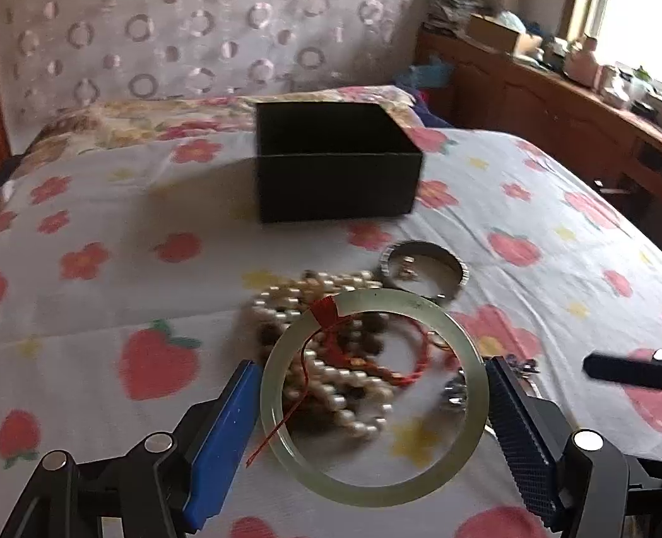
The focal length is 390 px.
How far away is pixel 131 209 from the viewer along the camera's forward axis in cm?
30.3

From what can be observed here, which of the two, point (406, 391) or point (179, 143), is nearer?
point (406, 391)

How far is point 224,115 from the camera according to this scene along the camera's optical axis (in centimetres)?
118.5

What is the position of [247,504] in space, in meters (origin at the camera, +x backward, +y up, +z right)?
(-0.144, -0.102, -0.039)

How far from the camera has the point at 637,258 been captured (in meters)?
0.306

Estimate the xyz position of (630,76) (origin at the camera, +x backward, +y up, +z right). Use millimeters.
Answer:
(-1173, 862, 1297)

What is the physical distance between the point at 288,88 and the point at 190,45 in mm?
623

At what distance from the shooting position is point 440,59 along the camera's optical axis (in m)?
1.883

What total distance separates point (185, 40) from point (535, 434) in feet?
7.048

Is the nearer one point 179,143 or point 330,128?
point 330,128

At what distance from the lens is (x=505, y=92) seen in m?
1.525

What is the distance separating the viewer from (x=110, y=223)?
28.5 centimetres

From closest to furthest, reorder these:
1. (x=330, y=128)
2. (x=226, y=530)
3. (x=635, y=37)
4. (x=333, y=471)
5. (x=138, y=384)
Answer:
(x=226, y=530) < (x=333, y=471) < (x=138, y=384) < (x=330, y=128) < (x=635, y=37)

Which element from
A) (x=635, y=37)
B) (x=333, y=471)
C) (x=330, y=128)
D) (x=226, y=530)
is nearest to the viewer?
(x=226, y=530)

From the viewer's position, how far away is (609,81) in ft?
3.894

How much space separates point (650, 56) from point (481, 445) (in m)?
2.055

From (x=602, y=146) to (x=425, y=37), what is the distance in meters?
1.323

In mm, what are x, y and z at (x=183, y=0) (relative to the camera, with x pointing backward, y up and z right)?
(-1504, 1323, -780)

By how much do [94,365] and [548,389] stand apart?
0.264m

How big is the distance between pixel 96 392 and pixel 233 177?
23.3cm

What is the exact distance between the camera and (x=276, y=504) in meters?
0.146

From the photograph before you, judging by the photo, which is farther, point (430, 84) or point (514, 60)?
point (430, 84)

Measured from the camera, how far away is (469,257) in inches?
11.19
